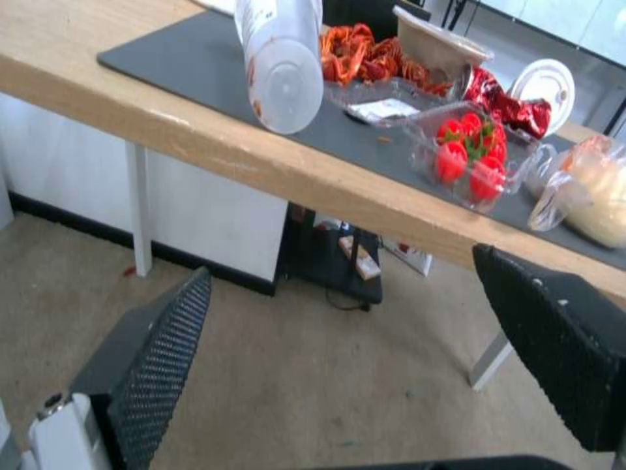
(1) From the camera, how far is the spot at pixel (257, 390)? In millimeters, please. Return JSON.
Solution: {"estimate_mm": 907}
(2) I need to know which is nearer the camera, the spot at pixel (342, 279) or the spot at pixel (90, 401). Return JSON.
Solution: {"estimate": "spot at pixel (90, 401)"}
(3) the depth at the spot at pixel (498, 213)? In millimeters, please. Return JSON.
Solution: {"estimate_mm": 261}
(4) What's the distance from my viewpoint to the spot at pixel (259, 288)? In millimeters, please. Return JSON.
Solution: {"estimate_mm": 1133}
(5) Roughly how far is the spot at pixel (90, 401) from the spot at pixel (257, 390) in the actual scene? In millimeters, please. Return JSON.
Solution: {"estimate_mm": 896}
